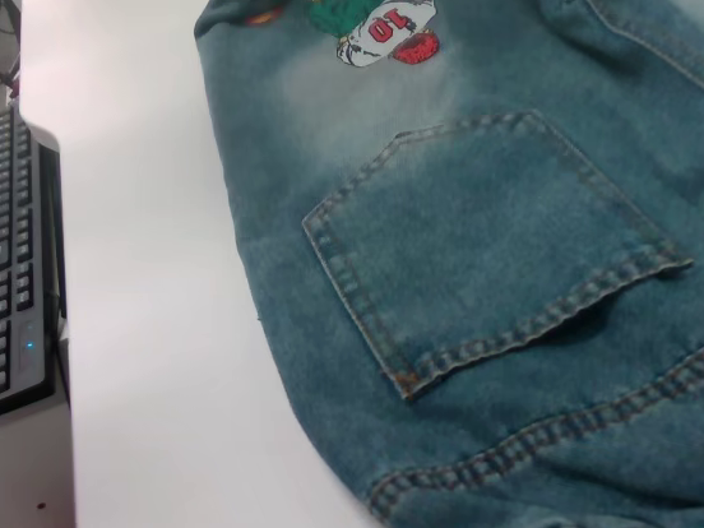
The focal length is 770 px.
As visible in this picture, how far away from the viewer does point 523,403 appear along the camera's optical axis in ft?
0.851

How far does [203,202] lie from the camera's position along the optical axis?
15.68 inches

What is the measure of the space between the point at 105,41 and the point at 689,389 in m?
0.460

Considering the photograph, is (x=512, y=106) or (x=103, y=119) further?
(x=103, y=119)

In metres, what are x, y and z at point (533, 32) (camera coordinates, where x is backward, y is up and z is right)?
(-0.410, 0.123, 0.097)

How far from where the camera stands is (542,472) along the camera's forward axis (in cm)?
24.1

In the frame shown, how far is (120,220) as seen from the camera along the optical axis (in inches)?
15.98

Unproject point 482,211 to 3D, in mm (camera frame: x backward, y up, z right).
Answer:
(-326, 22, 55)

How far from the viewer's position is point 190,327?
0.337 metres

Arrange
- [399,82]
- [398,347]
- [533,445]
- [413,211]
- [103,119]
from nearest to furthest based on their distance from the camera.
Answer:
[533,445], [398,347], [413,211], [399,82], [103,119]

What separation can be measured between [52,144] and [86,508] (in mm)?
282

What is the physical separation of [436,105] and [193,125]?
0.149 metres

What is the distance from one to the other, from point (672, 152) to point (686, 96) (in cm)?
3.2

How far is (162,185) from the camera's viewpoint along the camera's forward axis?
418mm

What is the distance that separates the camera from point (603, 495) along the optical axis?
232 millimetres

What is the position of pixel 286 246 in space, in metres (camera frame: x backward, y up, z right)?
(-0.344, 0.008, -0.029)

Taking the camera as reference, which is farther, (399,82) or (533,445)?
(399,82)

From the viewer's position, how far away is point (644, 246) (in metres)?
0.291

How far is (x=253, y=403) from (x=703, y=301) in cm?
16.9

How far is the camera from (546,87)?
0.374 meters

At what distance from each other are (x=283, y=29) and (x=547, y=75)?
0.181m

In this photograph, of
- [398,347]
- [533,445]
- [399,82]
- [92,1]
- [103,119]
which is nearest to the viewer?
[533,445]

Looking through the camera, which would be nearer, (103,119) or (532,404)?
(532,404)
